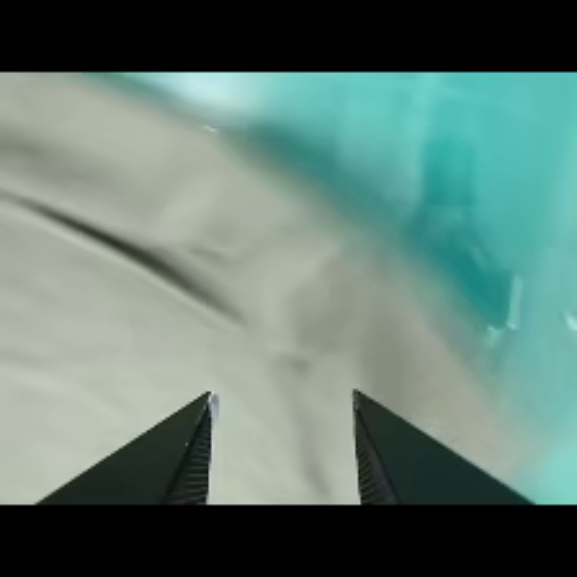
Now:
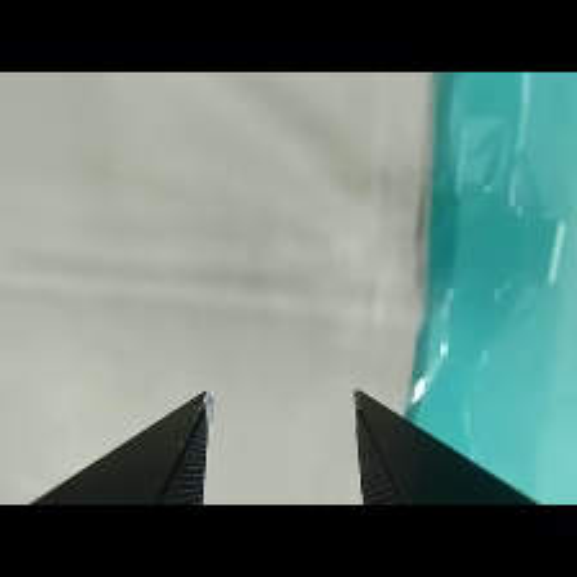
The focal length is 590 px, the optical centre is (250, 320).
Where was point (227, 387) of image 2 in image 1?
out of view
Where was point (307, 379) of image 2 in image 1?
out of view
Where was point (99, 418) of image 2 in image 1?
out of view
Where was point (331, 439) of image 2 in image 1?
out of view
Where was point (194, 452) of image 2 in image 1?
on the gripper
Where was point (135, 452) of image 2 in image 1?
on the gripper
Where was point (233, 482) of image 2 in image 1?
out of view
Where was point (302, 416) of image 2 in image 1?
out of view
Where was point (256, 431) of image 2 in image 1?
out of view
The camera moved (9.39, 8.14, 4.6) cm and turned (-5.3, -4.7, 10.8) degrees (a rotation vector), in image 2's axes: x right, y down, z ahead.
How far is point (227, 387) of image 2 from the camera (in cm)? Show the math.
Match in image 1: out of view, so can't triangulate
Estimated depth ≈ 28.3 cm
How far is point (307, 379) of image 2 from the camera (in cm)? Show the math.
Match in image 1: out of view, so can't triangulate
Estimated depth ≈ 27.0 cm
